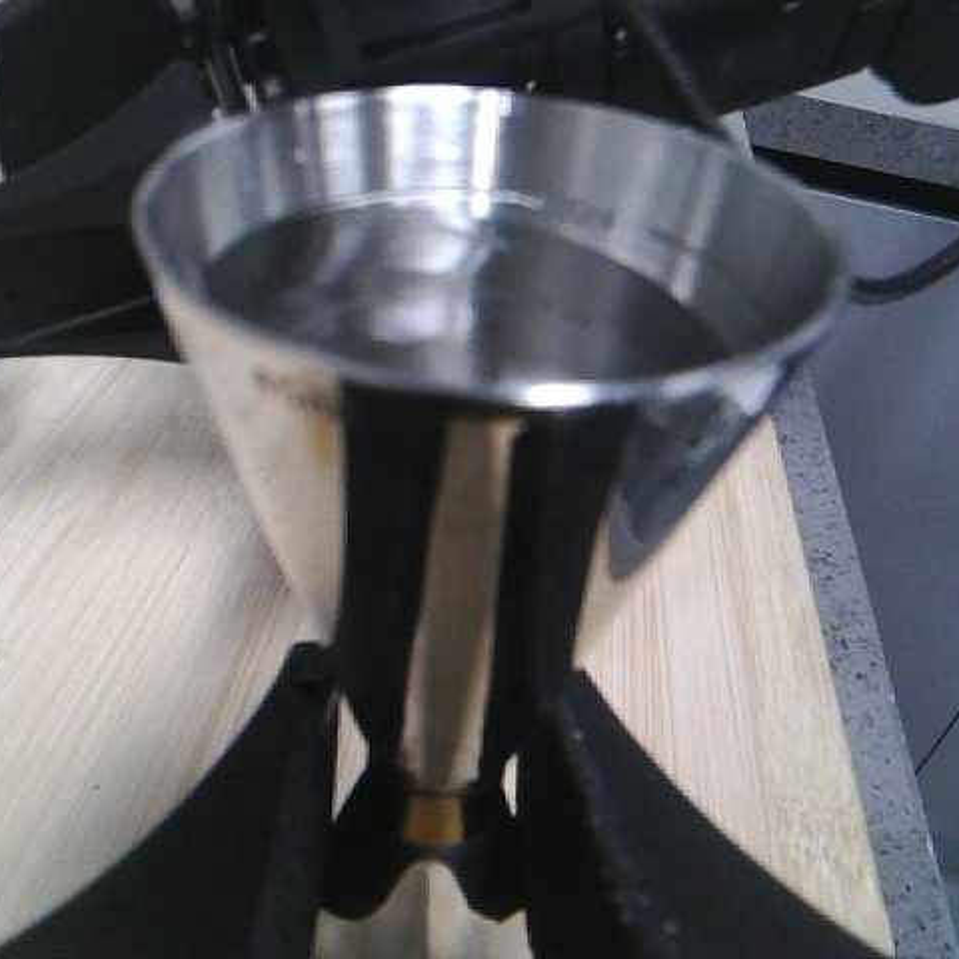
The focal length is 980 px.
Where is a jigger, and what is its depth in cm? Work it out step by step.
Location: (482, 324)
Endpoints: (482, 90), (516, 914)
Size in pixels = √((516 - 482)² + (914 - 90)²) = 825 px
Physical size ≈ 9.6 cm
Distance = focal length · physical size / size in pixels = 980 · 9.6 / 825 = 11.4 cm
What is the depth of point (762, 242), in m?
0.10
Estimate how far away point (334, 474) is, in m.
0.07
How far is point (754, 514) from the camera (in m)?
0.27
